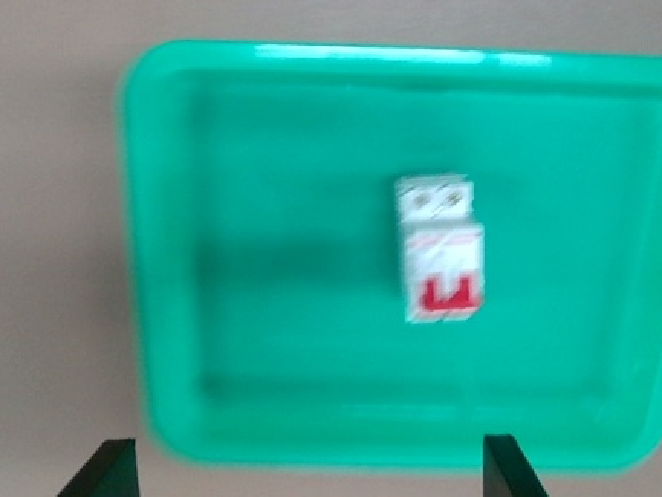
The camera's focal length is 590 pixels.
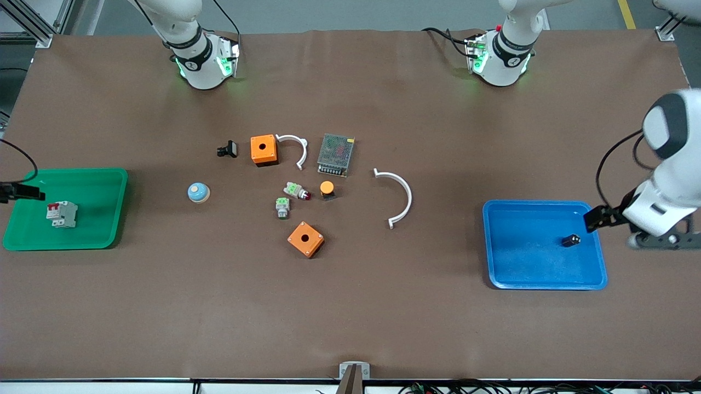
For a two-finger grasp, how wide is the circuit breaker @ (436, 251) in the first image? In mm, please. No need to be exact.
42 millimetres

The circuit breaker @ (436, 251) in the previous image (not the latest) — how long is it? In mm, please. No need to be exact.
77 millimetres

